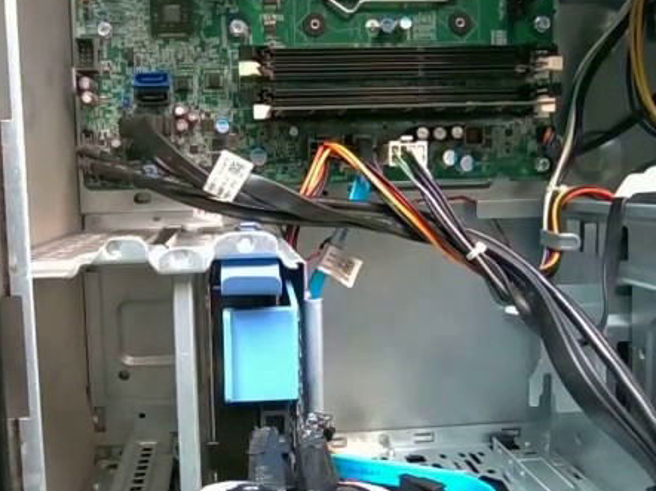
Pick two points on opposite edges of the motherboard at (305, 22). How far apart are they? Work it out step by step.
Actual size ≈ 24.3 cm
Edge pixels: (74, 22), (552, 22)
Size in the image = 552 − 74 = 478 px
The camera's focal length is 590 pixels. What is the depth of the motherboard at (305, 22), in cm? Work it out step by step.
Distance from the camera = focal length × actual size / size in the image = 590 × 24.3 / 478 = 30.0 cm
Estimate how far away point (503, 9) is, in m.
0.30
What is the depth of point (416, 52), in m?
0.29
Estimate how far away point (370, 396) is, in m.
0.33
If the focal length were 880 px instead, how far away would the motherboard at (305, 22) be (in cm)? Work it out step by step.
Distance from the camera = focal length × actual size / size in the image = 880 × 24.3 / 478 = 44.7 cm
